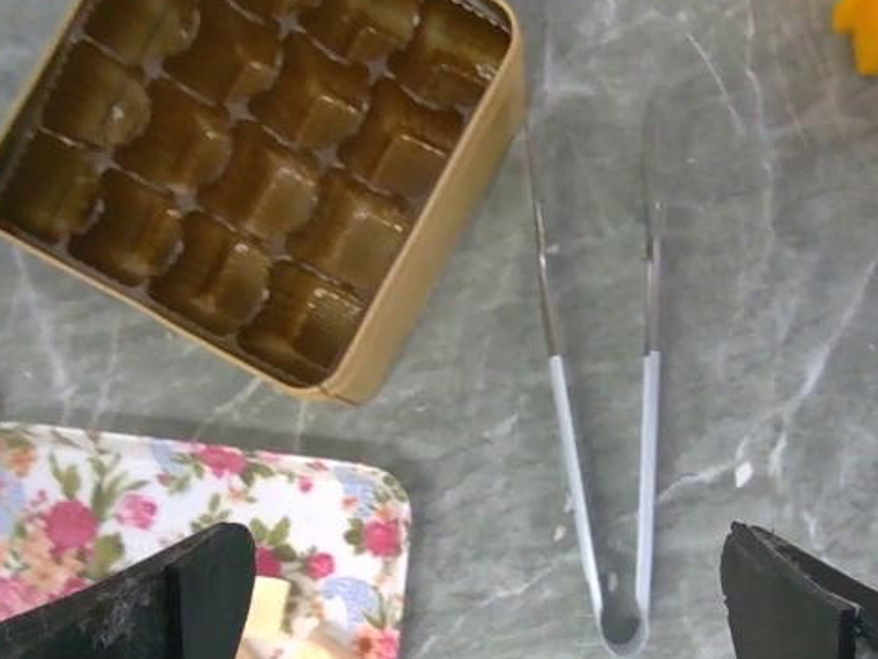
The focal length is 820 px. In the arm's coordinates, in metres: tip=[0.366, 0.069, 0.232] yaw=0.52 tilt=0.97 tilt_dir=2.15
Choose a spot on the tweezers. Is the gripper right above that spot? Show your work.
Tweezers: at (622, 641)
Spot straight below the gripper: (553, 527)
Gap right in the image ~ 0.030 m
Gap up in the image ~ -0.050 m
Image right, in the arm's axes = (cos(yaw), sin(yaw)) = (cos(0.52), sin(0.52)) = (0.868, 0.497)
Image up, in the arm's axes = (-sin(yaw), cos(yaw)) = (-0.497, 0.868)
Move = gap right * image right + gap up * image up = 0.030 * (0.868, 0.497) + (-0.050) * (-0.497, 0.868) = (0.051, -0.028) m
Goal = tip + move = (0.366, 0.069) + (0.051, -0.028) = (0.417, 0.041) m
Length of the move = sqrt(0.051**2 + (-0.028)**2) = 0.058 m
Lined up (within 0.02 m)? 0.058 >= 0.02, so no
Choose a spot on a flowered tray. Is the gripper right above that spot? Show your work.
Flowered tray: at (76, 499)
Spot straight below the gripper: (553, 527)
Gap right in the image ~ -0.224 m
Gap up in the image ~ 0.014 m
Image right, in the arm's axes = (cos(yaw), sin(yaw)) = (cos(0.52), sin(0.52)) = (0.868, 0.497)
Image up, in the arm's axes = (-sin(yaw), cos(yaw)) = (-0.497, 0.868)
Move = gap right * image right + gap up * image up = -0.224 * (0.868, 0.497) + 0.014 * (-0.497, 0.868) = (-0.201, -0.099) m
Goal = tip + move = (0.366, 0.069) + (-0.201, -0.099) = (0.165, -0.030) m
Length of the move = sqrt((-0.201)**2 + (-0.099)**2) = 0.224 m
Lined up (within 0.02 m)? 0.224 >= 0.02, so no
